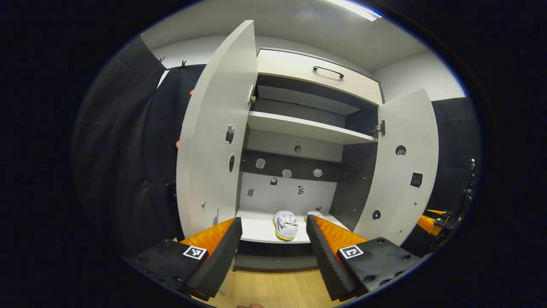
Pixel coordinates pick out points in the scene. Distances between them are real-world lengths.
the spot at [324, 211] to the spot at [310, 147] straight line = 0.425 meters
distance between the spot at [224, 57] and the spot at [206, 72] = 0.037 meters
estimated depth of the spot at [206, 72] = 0.112 meters
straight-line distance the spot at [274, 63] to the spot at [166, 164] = 0.847 meters
